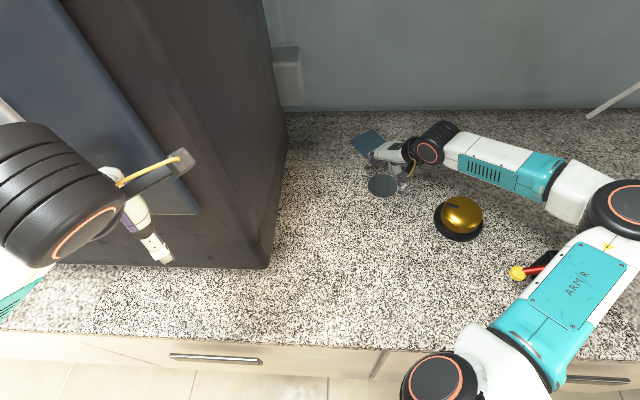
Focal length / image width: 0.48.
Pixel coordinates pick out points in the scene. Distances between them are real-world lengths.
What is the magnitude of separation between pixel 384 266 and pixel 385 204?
17.3 centimetres

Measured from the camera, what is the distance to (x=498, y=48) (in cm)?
84.5

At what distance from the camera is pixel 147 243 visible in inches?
14.22

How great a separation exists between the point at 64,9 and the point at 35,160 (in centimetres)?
16.7

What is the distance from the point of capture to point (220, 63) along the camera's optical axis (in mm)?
444

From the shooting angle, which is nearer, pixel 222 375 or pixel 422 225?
pixel 422 225

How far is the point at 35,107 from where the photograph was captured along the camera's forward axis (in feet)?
1.118

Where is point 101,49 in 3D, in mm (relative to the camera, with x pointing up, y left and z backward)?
(141, 205, -300)

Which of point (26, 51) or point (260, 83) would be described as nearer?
point (26, 51)

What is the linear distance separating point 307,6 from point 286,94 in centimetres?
21.7

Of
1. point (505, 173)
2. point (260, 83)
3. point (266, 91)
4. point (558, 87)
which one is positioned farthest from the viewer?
point (558, 87)

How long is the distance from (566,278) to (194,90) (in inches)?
19.56

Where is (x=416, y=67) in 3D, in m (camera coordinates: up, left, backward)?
(0.375, -0.273, -0.904)

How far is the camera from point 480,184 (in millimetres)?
853

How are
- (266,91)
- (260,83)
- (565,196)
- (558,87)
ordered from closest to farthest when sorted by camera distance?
(565,196), (260,83), (266,91), (558,87)

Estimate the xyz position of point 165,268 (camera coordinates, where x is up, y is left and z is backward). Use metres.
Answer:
(-0.166, 0.374, -0.773)

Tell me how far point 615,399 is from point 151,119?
6.252 ft

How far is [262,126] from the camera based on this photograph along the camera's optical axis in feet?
2.182

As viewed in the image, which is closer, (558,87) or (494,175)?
(494,175)

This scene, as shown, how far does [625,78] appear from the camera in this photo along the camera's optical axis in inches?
35.23

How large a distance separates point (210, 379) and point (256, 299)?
99.1 cm

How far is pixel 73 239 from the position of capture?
19.9 cm

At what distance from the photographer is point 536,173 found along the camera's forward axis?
0.498 metres
